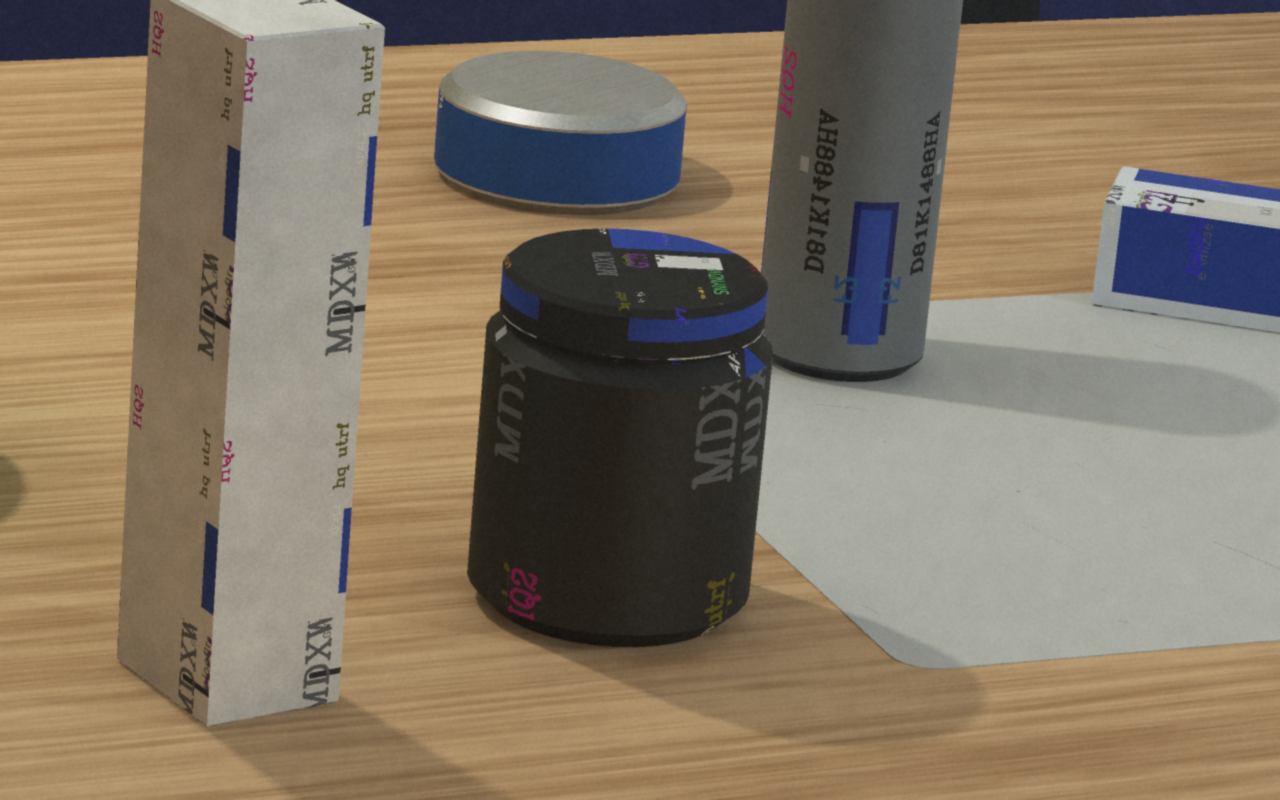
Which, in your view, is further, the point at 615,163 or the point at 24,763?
the point at 615,163

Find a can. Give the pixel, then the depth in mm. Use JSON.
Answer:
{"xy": [560, 132], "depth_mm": 1607}

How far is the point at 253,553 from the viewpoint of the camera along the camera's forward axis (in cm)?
119.1

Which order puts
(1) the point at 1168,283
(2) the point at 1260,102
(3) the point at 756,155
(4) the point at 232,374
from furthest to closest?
1. (2) the point at 1260,102
2. (3) the point at 756,155
3. (1) the point at 1168,283
4. (4) the point at 232,374

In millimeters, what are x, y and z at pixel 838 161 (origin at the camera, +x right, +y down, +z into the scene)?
(60, -72, 1457)

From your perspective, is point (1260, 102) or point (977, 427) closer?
point (977, 427)

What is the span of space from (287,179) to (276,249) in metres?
0.018

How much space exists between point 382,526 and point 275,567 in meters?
0.145

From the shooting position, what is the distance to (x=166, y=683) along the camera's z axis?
3.984 ft

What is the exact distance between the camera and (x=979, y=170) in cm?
171.1

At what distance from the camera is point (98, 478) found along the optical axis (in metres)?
1.355

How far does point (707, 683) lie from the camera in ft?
4.114

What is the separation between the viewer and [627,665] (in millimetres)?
1261

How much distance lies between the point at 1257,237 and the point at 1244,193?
0.106 feet

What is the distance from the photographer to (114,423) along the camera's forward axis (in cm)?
139.7

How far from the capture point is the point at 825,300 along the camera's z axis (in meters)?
1.472

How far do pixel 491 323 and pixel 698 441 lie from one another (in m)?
0.067

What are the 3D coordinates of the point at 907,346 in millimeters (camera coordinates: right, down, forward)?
(83, -17, 1486)
